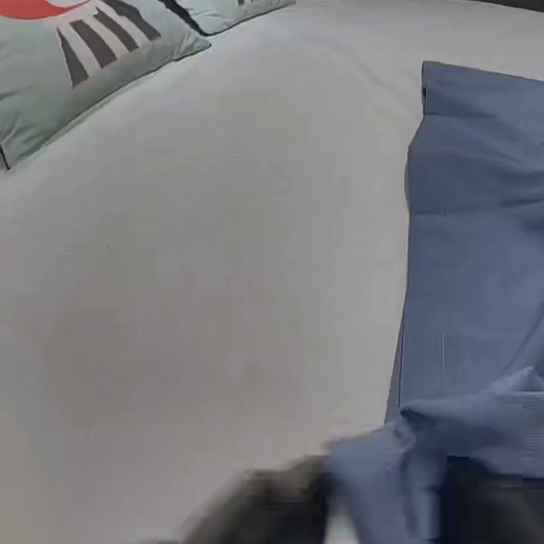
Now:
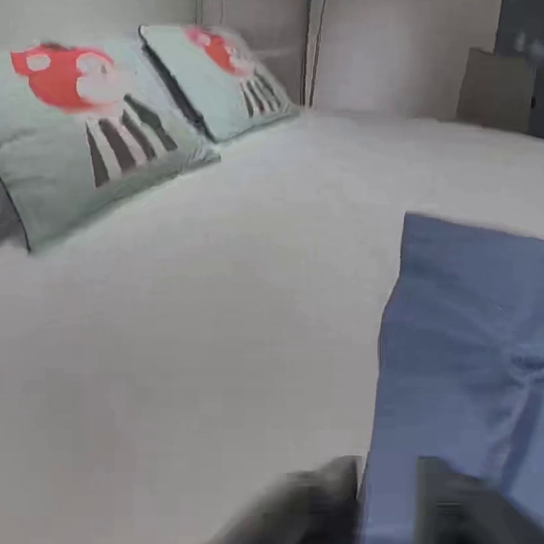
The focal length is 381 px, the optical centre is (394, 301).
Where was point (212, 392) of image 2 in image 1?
[200, 255]
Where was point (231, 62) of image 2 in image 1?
out of view
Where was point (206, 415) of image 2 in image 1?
[192, 282]
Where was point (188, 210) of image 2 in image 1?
[176, 90]
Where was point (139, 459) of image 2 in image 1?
[110, 348]
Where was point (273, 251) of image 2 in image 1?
[272, 108]
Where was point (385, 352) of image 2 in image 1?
[416, 190]
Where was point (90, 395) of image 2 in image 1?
[60, 287]
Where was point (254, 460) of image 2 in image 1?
[253, 329]
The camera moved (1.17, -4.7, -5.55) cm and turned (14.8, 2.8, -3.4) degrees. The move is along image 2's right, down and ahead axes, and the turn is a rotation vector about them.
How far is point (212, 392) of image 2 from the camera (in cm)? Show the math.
Same point in image 1: (200, 255)
Lens distortion: too large to triangulate
Depth by eye: about 24.4 cm
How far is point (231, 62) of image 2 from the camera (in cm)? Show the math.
Same point in image 1: out of view, so can't triangulate
Depth by eye: about 83.0 cm
